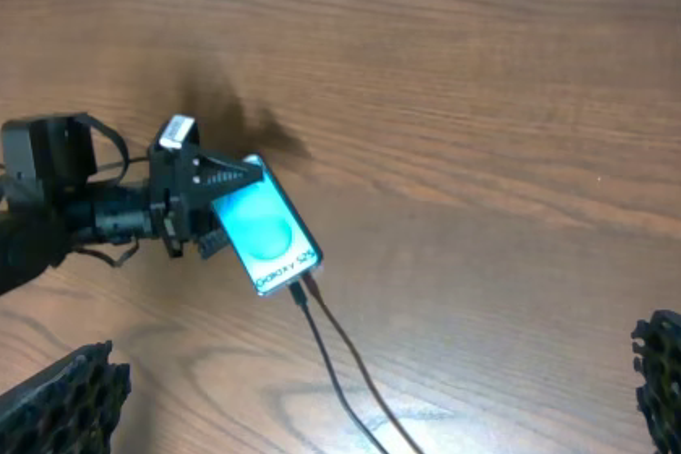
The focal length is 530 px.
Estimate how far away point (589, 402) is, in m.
0.419
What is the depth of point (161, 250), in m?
0.608
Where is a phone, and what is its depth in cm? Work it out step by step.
Location: (271, 239)
Opposite edges: (241, 190), (294, 279)
Apparent span = √((294 − 241)² + (279 − 190)²) = 104 px
Real span ≈ 9.9 cm
Depth = focal length × real span ÷ apparent span = 530 × 9.9 ÷ 104 = 50.5 cm
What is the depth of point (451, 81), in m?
0.526
